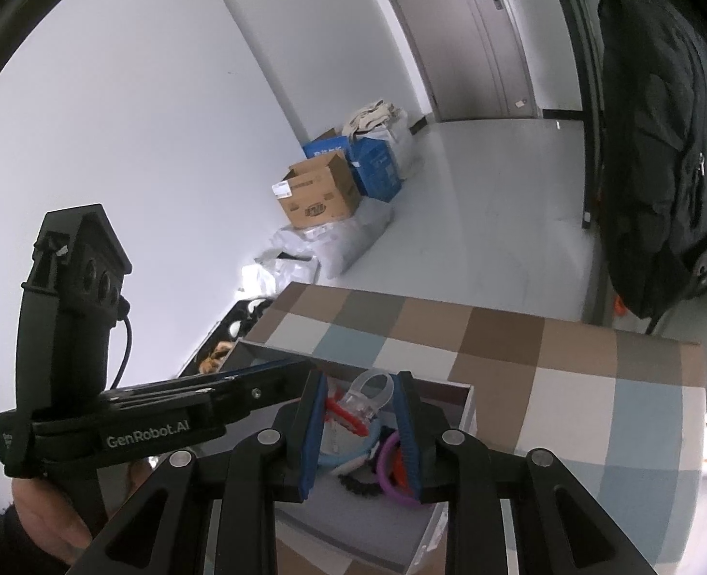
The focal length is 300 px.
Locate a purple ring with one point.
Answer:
(389,469)

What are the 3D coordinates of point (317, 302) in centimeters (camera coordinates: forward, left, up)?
(32.0, 3.8, -1.7)

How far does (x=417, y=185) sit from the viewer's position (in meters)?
1.38

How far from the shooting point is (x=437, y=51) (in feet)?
5.41

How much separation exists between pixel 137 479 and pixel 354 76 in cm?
189.1

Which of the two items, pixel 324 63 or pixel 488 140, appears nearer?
pixel 324 63

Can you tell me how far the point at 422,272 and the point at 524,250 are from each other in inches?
13.50

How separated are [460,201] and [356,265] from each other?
1.692 ft

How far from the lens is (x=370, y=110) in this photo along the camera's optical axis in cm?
120.6

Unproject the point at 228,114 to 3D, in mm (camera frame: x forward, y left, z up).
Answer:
(916, 472, 656)

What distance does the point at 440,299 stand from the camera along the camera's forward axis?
0.82 m

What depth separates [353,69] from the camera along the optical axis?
1408 mm

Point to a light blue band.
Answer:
[348,457]

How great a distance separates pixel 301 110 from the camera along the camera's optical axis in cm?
120.8

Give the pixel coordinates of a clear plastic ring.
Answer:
(369, 394)

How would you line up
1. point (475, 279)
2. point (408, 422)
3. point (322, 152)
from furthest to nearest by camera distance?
point (322, 152) → point (475, 279) → point (408, 422)

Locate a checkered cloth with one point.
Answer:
[570,387]

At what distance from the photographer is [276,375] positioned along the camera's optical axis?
0.453 ft

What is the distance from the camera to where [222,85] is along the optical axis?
2.813ft

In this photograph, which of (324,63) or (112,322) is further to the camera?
(324,63)

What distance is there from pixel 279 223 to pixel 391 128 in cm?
68.5
